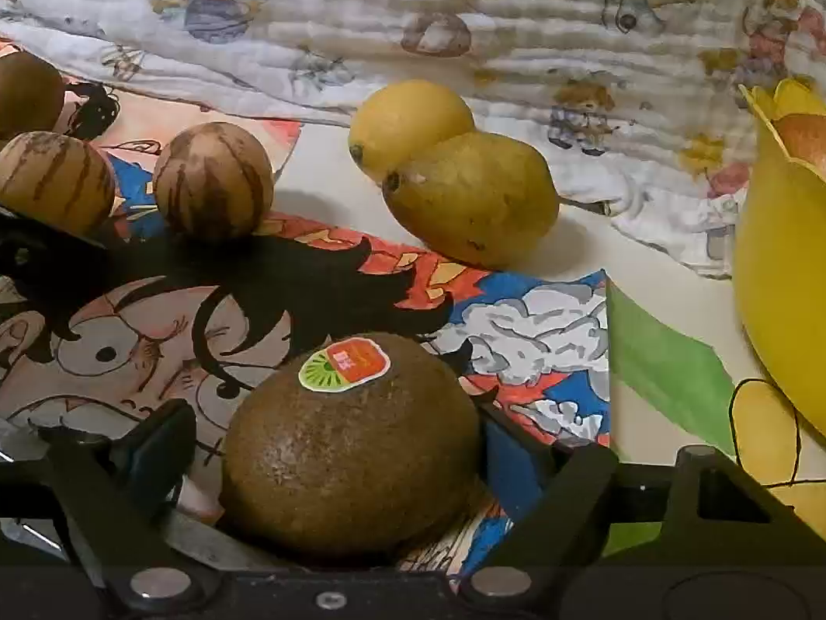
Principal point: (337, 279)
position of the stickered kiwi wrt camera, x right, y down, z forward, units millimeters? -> (4, 38, 125)
